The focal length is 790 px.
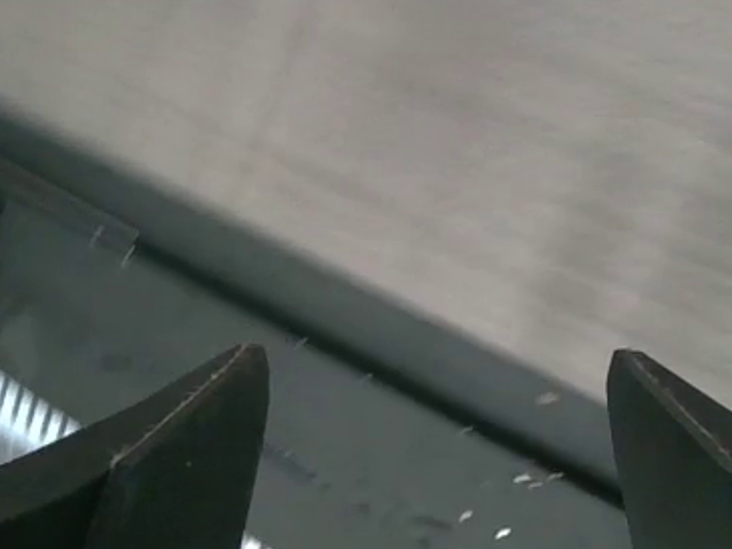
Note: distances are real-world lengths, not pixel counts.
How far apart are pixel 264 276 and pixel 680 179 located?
0.20 m

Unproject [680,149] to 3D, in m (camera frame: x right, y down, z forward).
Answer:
(0.131, -0.052, 0.315)

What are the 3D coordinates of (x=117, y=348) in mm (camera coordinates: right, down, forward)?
(-128, 39, 425)

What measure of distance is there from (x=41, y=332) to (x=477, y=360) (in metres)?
0.24

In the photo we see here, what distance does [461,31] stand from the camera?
13.69 inches

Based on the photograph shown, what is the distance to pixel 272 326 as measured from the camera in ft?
1.29

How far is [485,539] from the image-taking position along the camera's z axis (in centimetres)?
35.6

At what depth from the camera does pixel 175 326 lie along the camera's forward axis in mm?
412

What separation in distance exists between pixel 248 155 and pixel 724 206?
0.22 meters

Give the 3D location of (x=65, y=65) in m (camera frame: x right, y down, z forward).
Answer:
(-0.157, -0.110, 0.430)

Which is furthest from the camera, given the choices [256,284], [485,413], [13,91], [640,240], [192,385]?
[13,91]

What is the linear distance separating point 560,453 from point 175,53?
27.0 cm

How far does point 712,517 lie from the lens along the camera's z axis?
0.09 meters

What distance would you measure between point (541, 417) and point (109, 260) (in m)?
0.24

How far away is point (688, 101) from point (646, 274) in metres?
0.07

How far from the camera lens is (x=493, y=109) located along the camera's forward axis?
13.56 inches

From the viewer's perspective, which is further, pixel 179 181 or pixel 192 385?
pixel 179 181

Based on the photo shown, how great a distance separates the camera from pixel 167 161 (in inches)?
16.14

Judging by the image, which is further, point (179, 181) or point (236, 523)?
point (179, 181)

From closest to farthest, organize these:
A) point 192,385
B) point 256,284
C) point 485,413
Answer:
point 192,385 → point 485,413 → point 256,284

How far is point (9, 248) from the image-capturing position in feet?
1.48

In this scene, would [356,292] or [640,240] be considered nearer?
[640,240]

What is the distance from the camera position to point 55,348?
44.0cm
